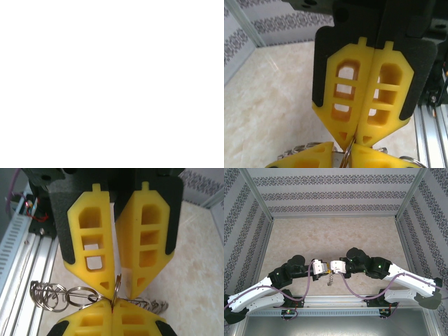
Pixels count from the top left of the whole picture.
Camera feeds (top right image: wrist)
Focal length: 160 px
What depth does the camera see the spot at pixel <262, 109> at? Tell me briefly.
About 52.6 centimetres.
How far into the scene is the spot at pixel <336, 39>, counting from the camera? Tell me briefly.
It's about 7.2 centimetres away.
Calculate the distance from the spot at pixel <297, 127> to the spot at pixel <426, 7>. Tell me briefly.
Around 42.8 centimetres.
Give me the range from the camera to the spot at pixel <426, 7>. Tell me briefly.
Depth: 6.5 centimetres.
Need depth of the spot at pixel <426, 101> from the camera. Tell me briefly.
Roughly 38.5 centimetres.
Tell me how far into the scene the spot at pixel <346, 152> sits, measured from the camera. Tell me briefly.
Approximately 8.5 centimetres.
